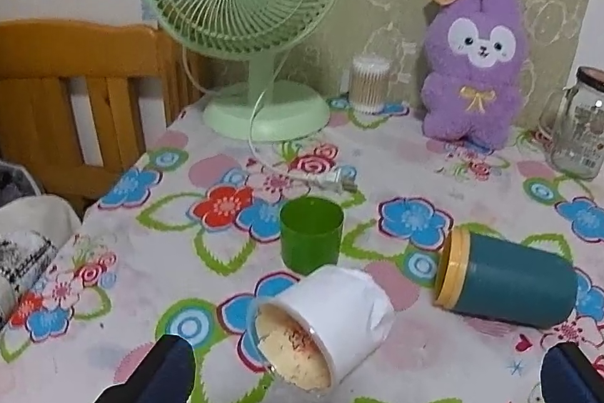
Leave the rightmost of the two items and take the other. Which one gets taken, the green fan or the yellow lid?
The green fan

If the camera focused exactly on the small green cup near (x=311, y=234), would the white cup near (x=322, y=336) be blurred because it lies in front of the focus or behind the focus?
In front of the focus

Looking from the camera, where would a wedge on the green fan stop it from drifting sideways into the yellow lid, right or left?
Right

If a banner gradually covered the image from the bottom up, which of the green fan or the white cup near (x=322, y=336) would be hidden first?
The white cup

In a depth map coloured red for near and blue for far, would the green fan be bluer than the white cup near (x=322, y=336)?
Yes

